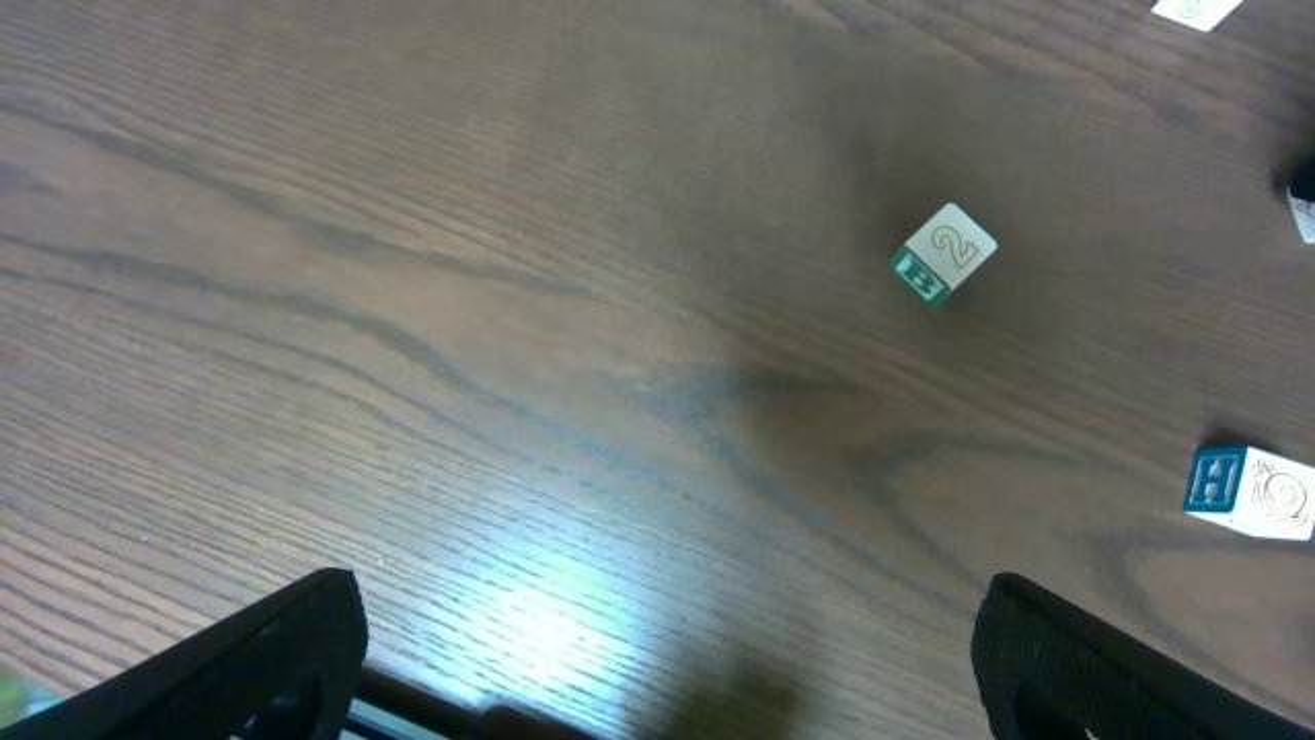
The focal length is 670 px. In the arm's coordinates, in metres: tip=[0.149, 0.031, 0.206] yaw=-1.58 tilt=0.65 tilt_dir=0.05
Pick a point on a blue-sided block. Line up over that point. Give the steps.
Blue-sided block: pixel (1217, 465)
Going straight down, the gripper lands at: (678, 533)
Gap right in the picture ≈ 0.235 m
Gap up in the picture ≈ 0.032 m
Picture right, in the arm's axes = (cos(yaw), sin(yaw)) = (cos(-1.58), sin(-1.58)) = (-0.009, -1.000)
Picture up, in the arm's axes = (-sin(yaw), cos(yaw)) = (1.000, -0.009)
Move = gap right × picture right + gap up × picture up = 0.235 × (-0.009, -1.000) + 0.032 × (1.000, -0.009) = (0.030, -0.235) m
New position = tip + move = (0.149, 0.031) + (0.030, -0.235) = (0.179, -0.204) m
Length of the move = √(0.030² + (-0.235)²) = 0.237 m
Already lined up (within 0.02 m)? 0.237 ≥ 0.02, so no
